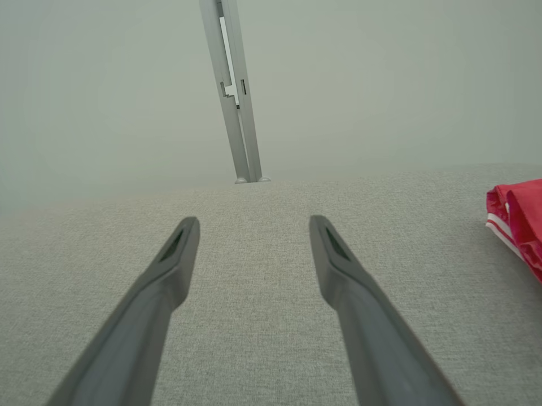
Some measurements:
- Euclidean distance the surface at [212, 346] to the surface at [413, 258]: 201 mm.
- the surface at [212, 346]/the surface at [455, 18] farther from lens: The surface at [455, 18].
- the surface at [112, 22] distance to camera: 621 mm.
